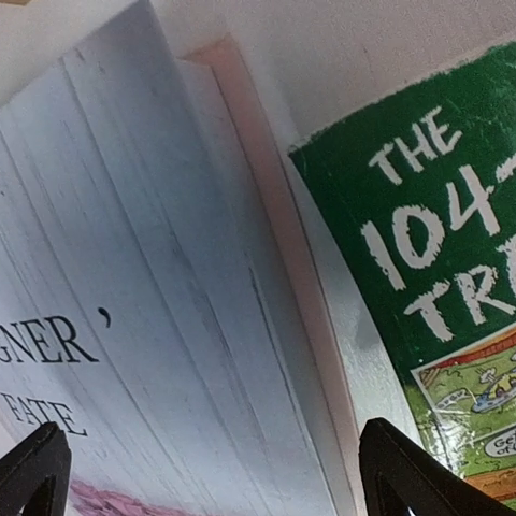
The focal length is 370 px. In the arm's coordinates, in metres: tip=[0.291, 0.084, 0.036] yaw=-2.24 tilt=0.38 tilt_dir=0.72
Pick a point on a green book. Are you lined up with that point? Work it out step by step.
Green book: at (462, 302)
Going straight down, the gripper lands at: (214, 447)
Gap right in the picture ≈ 0.055 m
Gap up in the picture ≈ 0.047 m
Picture right, in the arm's axes = (cos(yaw), sin(yaw)) = (cos(-2.24), sin(-2.24)) = (-0.620, -0.784)
Picture up, in the arm's axes = (-sin(yaw), cos(yaw)) = (0.784, -0.620)
Move = gap right * picture right + gap up * picture up = 0.055 * (-0.620, -0.784) + 0.047 * (0.784, -0.620) = (0.003, -0.072) m
New position = tip + move = (0.291, 0.084) + (0.003, -0.072) = (0.294, 0.012) m
Length of the move = sqrt(0.003^2 + (-0.072)^2) = 0.072 m
Lined up (within 0.02 m)? 0.072 >= 0.02, so no
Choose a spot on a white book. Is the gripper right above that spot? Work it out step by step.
White book: at (96, 323)
Going straight down, the gripper lands at: (214, 447)
Gap right in the picture ≈ -0.028 m
Gap up in the picture ≈ 0.037 m
Picture right, in the arm's axes = (cos(yaw), sin(yaw)) = (cos(-2.24), sin(-2.24)) = (-0.620, -0.784)
Picture up, in the arm's axes = (-sin(yaw), cos(yaw)) = (0.784, -0.620)
Move = gap right * picture right + gap up * picture up = -0.028 * (-0.620, -0.784) + 0.037 * (0.784, -0.620) = (0.046, -0.001) m
New position = tip + move = (0.291, 0.084) + (0.046, -0.001) = (0.337, 0.083) m
Length of the move = sqrt(0.046^2 + (-0.001)^2) = 0.046 m
Lined up (within 0.02 m)? 0.046 >= 0.02, so no
